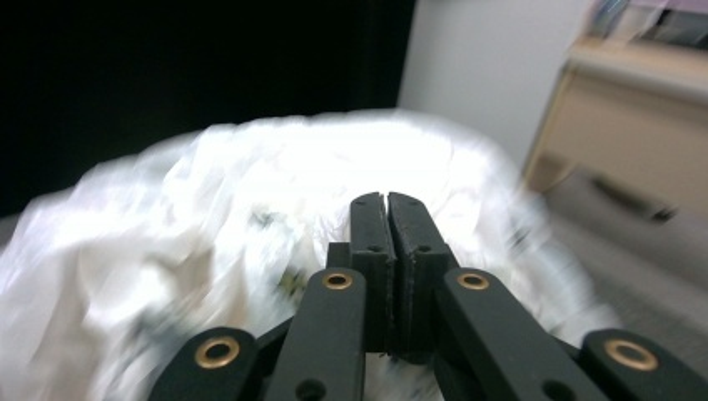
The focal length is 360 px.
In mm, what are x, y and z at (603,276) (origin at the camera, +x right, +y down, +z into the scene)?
(954, 291, 1371)

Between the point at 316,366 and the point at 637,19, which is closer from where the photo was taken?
the point at 316,366

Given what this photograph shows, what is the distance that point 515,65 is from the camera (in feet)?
4.62

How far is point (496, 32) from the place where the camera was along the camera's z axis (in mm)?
1418

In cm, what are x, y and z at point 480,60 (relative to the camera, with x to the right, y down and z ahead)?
(53.1, -58.1, 151.1)

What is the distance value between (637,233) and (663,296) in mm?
371

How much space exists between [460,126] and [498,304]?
1.74 m

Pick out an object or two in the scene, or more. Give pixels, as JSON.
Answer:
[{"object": "blurred bag", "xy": [207, 219]}]

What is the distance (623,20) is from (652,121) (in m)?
0.44

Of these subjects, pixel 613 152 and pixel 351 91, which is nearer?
pixel 613 152

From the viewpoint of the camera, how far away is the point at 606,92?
1.23m

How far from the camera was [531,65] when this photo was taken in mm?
1364

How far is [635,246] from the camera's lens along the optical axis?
59.90 inches

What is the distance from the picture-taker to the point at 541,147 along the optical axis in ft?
4.84

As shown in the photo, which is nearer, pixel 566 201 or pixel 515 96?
pixel 515 96

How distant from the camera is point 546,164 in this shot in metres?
1.62

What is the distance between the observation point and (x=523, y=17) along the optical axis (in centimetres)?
132.4

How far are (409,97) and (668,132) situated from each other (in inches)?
41.86
